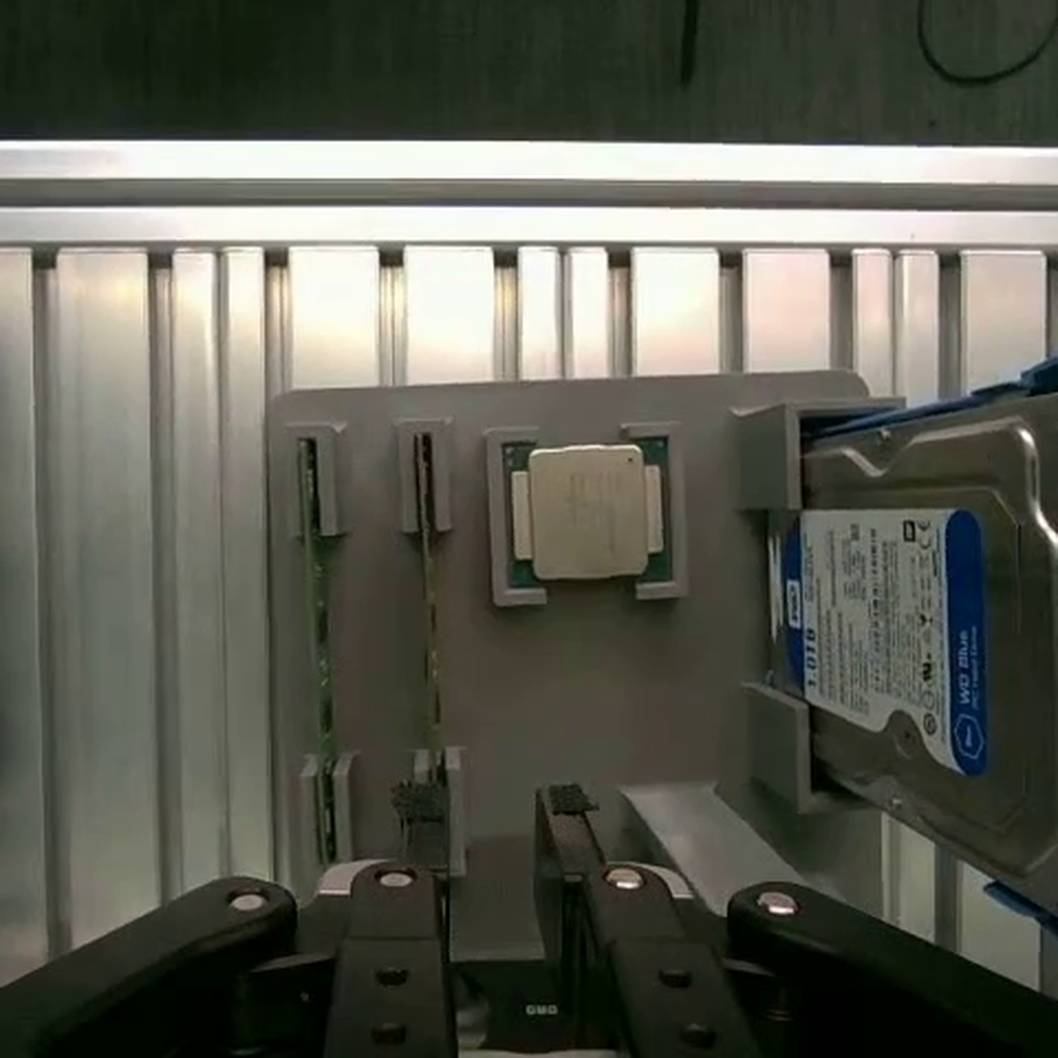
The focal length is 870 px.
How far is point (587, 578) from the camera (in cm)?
29.7
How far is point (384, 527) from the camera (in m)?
0.295
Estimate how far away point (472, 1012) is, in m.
0.252
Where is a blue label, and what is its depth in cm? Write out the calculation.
Position in the image: (959, 534)
Opposite edges: (964, 512), (968, 774)
Apparent size = √((968 − 964)² + (774 − 512)²) = 262 px
Real size ≈ 5.8 cm
Distance from the camera = focal length × real size / apparent size = 870 × 5.8 / 262 = 19.3 cm
